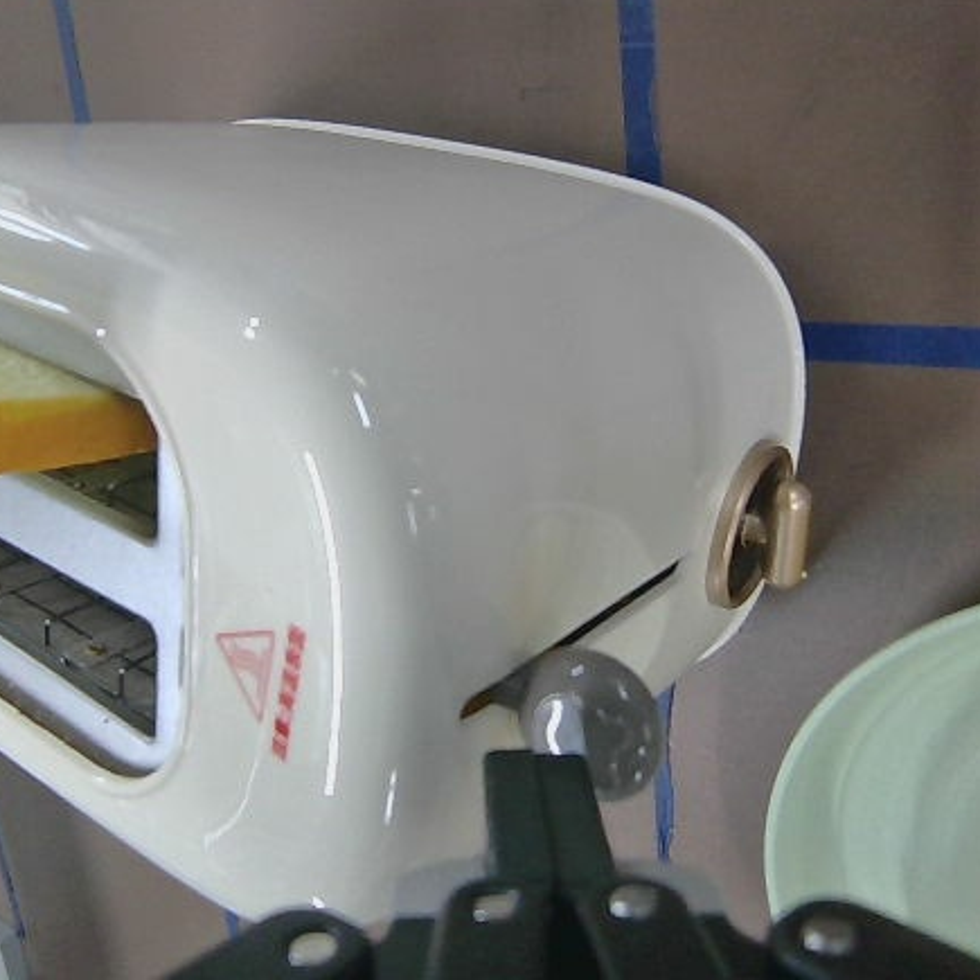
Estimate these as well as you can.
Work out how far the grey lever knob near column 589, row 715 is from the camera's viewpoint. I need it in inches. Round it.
Approx. 6 inches.

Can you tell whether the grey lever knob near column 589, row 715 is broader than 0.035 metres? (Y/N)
N.

